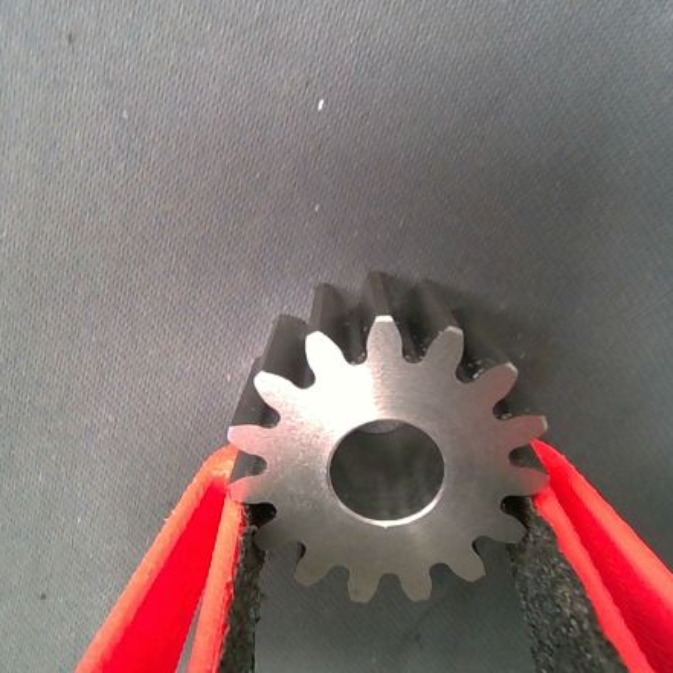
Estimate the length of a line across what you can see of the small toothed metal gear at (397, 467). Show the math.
True span ≈ 4.0 cm
Edges: (272, 339), (472, 543)
Span in the image = √((472 - 272)² + (543 - 339)²) = 286 px
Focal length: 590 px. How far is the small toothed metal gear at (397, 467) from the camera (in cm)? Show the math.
Depth = focal length · true span / span in the image = 590 · 4.0 / 286 = 8.3 cm
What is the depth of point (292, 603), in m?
0.111
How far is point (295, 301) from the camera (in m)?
0.096
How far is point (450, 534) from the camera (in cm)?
7.9
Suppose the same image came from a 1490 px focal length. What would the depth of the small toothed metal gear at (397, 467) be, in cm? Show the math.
Depth = focal length · true span / span in the image = 1490 · 4.0 / 286 = 20.8 cm
